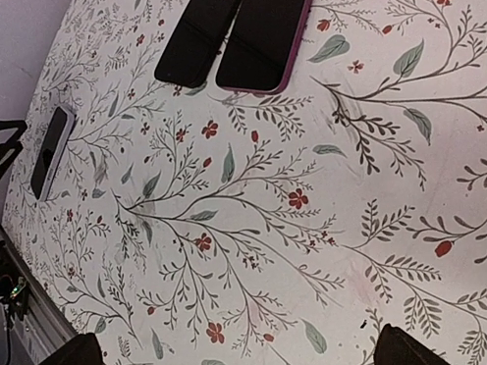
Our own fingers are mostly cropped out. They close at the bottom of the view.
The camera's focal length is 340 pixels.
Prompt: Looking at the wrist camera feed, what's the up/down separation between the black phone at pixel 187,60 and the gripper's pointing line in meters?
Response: Up: 0.065 meters

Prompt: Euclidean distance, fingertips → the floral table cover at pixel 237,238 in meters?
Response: ~0.156 meters

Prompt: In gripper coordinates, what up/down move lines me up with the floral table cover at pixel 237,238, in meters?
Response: Down: 0.056 meters

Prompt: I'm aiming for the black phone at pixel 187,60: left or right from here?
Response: Left

